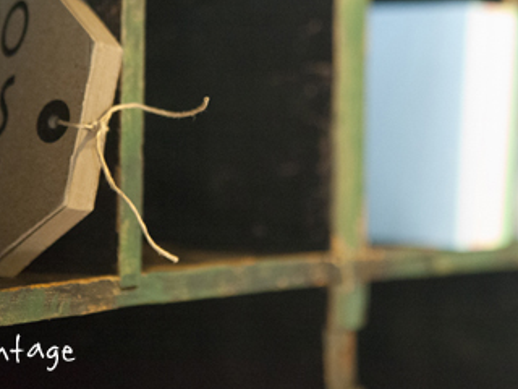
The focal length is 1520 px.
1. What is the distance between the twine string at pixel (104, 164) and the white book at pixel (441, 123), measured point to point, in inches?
7.0 inches
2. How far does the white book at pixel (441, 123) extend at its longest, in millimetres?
95 millimetres
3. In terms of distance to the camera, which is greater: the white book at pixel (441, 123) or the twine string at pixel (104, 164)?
the white book
